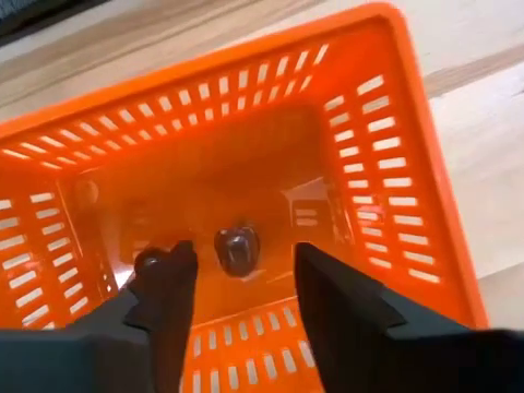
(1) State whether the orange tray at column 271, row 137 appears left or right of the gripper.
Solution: Right, judging by the image.
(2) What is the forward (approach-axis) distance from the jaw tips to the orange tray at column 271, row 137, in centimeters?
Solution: 6.2 cm in the pointing direction.
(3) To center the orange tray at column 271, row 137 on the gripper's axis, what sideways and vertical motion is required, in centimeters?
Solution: Go 1.4 cm to the right and 2.7 cm up.
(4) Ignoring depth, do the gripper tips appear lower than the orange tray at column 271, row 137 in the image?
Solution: Yes.
